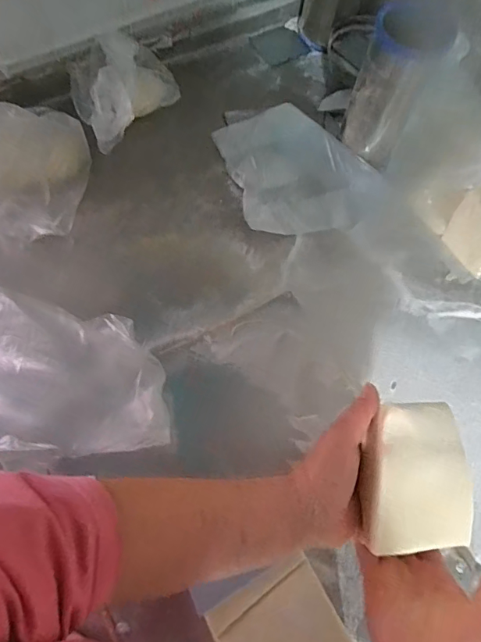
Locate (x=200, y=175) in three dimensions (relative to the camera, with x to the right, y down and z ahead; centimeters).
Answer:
(-6.0, -21.8, 68.1)

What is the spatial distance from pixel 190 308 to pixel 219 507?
1.021ft

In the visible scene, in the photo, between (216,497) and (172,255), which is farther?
(172,255)

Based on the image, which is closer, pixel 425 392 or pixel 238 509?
pixel 238 509

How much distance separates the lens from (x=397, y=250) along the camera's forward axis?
0.636 metres

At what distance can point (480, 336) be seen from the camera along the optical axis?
610 millimetres

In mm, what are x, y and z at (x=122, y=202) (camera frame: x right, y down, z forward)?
(-165, -166, 638)

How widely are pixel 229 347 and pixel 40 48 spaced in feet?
1.636

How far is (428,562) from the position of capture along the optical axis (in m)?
0.390

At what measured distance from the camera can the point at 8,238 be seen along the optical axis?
61.6 centimetres

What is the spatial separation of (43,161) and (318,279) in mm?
366

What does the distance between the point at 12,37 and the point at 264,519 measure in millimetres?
674

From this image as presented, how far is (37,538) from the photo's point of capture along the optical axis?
9.93 inches

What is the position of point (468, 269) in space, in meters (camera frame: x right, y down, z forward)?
(0.319, -0.073, 0.638)

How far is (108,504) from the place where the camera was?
29.7cm

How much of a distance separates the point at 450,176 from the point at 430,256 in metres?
0.112

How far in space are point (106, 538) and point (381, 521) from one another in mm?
197

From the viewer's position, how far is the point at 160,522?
0.999ft

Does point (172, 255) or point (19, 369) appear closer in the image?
point (19, 369)

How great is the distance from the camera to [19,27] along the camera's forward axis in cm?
60.3

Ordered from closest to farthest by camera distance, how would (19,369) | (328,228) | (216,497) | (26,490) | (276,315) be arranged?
(26,490) → (216,497) → (19,369) → (276,315) → (328,228)

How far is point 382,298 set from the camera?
2.002 feet

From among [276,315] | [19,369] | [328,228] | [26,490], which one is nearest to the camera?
[26,490]
